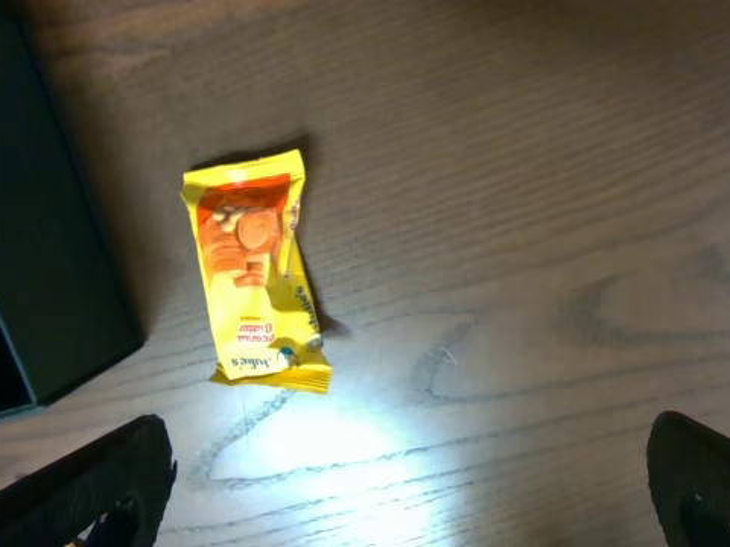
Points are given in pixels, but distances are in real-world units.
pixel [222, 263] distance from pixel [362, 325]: 8 centimetres
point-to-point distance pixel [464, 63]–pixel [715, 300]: 19 centimetres
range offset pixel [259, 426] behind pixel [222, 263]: 5 centimetres
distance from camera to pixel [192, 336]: 28 centimetres
